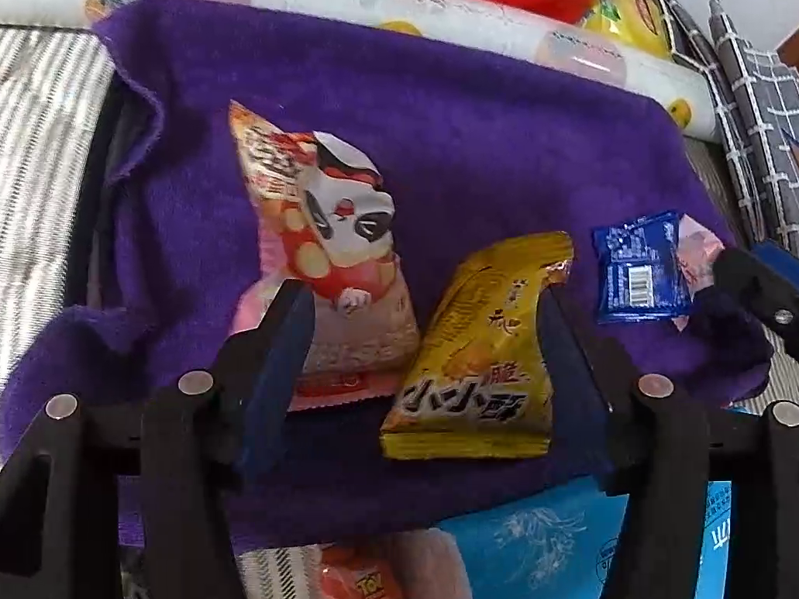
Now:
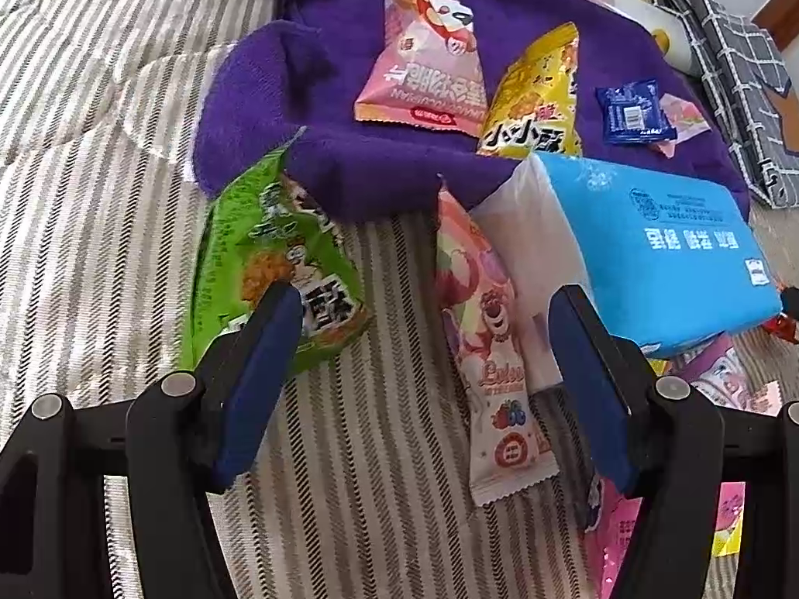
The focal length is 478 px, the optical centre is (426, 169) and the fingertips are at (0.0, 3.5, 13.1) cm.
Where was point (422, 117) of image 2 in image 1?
[311, 396]
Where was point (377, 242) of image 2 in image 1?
[252, 566]
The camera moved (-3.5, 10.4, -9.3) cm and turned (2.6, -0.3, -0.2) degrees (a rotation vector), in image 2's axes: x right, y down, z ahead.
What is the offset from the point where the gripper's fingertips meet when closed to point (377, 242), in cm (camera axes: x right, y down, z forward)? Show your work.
In image 1: (252, 566)
Lens distortion: too large to triangulate
Estimated depth ≈ 19.3 cm
Right of the camera = (x − centre x) × depth / focal length = (377 − 426) × 19.3 / 478 = -2.0 cm
Down from the camera = (y − centre y) × depth / focal length = (242 − 169) × 19.3 / 478 = 2.9 cm
From the fingertips = (right, down, depth) − fingertips = (-2.0, 2.9, 19.3) − (0.0, 3.5, 13.1) = (-2.0, -0.6, 6.2) cm
Is that point where the fingertips would close? no
